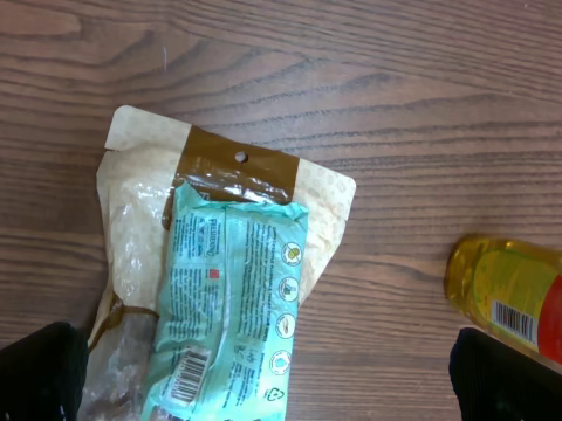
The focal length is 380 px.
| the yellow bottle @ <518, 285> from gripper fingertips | 8 inches |
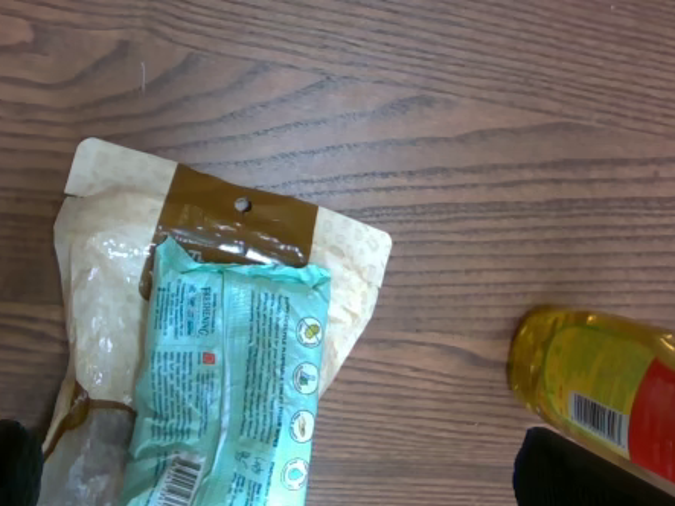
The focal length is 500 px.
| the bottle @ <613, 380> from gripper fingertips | 8 inches |
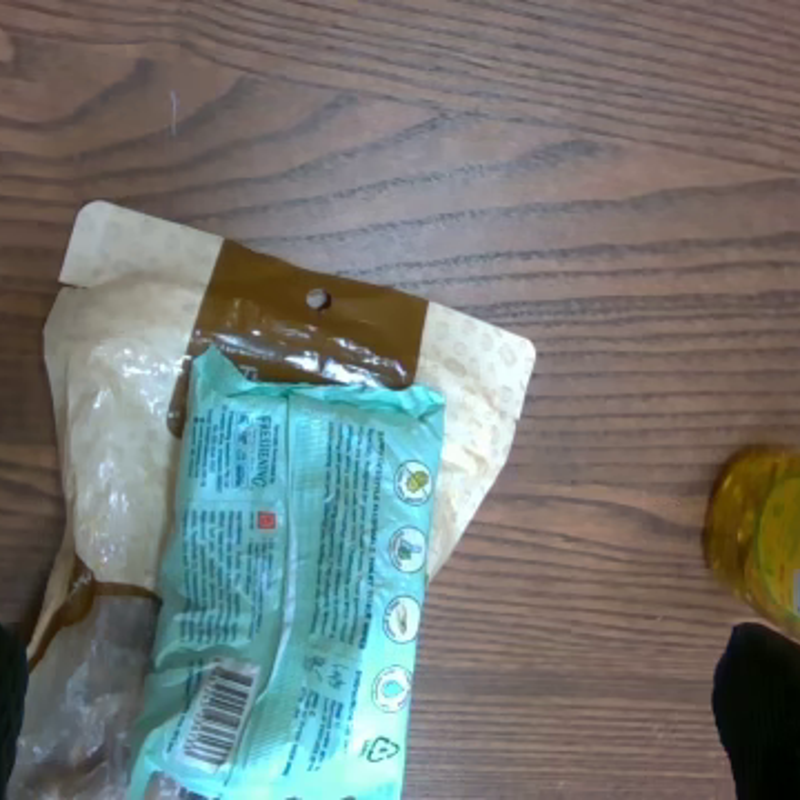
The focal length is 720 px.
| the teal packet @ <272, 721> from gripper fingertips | 5 inches |
